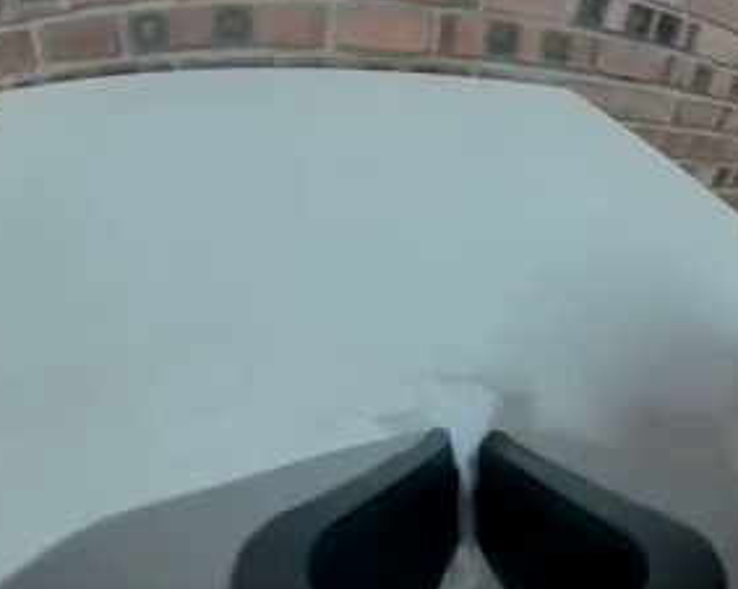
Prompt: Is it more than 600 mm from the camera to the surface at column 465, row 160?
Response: no

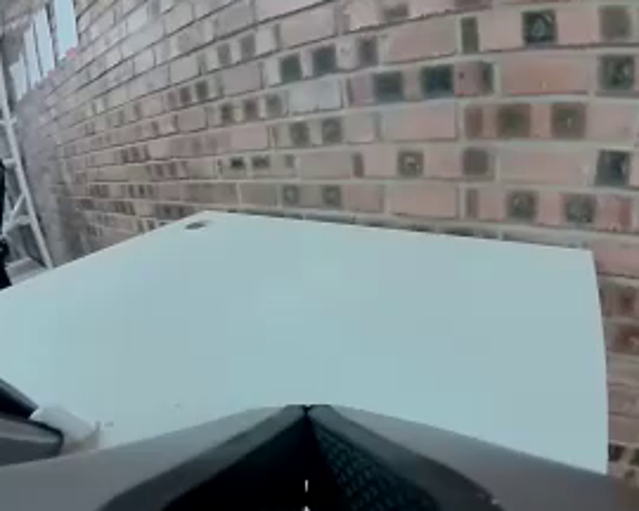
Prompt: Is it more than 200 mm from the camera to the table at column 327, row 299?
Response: yes

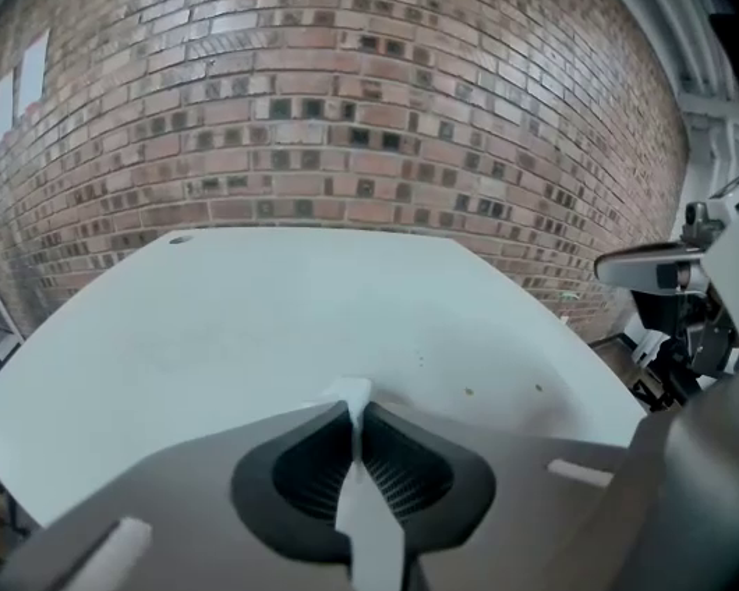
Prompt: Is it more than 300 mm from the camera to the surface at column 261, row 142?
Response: yes

